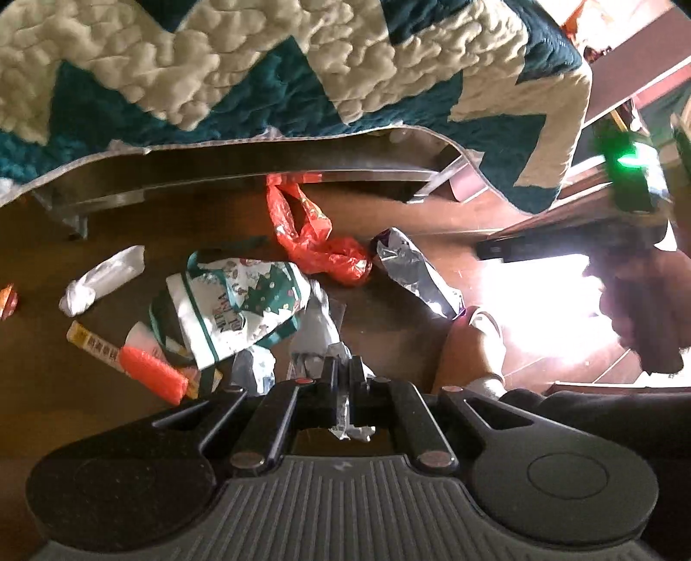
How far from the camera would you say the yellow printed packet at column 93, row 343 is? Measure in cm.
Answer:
The camera is 36.0 centimeters from the yellow printed packet at column 93, row 343.
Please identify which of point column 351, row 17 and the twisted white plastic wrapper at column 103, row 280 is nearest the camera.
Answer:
Point column 351, row 17 sits closer.
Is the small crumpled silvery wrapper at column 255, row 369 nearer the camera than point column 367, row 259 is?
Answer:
yes
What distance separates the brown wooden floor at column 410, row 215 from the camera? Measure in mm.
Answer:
Close to 553 millimeters.
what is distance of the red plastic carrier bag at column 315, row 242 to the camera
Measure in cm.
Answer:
Looks like 46.7 centimeters.
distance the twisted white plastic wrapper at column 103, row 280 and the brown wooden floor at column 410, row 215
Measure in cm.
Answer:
About 51.3 centimeters apart.
